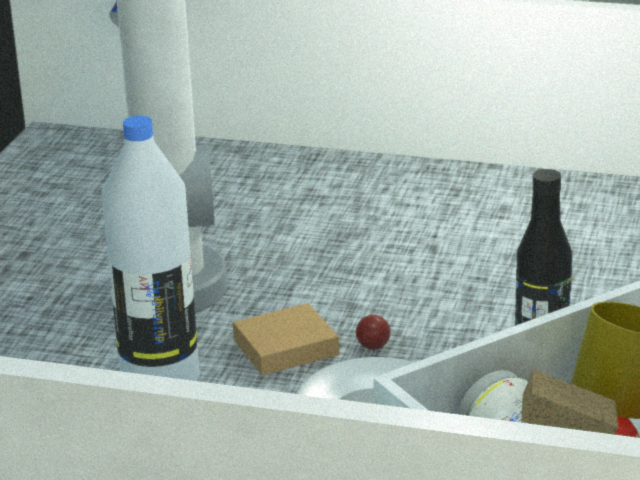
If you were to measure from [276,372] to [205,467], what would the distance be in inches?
31.96

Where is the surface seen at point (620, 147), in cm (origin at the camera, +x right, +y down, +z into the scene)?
(40.0, -12.3, 236.0)

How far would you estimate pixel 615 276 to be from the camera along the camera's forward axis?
2.138m

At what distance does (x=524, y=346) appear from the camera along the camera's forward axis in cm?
181.5

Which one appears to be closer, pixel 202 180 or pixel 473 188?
pixel 202 180

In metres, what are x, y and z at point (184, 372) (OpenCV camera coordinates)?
(-0.148, 0.145, 1.936)

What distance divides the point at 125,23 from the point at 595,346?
62.4 cm

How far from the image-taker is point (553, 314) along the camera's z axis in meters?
1.831

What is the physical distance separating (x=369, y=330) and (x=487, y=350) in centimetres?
22.7

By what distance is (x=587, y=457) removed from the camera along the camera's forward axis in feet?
3.530

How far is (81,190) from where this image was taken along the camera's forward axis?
7.846ft

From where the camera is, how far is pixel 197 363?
1959 millimetres

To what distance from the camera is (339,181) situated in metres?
2.390

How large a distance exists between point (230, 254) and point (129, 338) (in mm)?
335

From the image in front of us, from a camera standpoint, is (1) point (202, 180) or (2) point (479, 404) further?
(1) point (202, 180)

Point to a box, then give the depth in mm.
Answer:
(285,338), 1988 mm

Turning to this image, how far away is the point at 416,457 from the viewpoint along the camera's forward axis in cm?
111.1

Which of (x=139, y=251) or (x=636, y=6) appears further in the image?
(x=636, y=6)
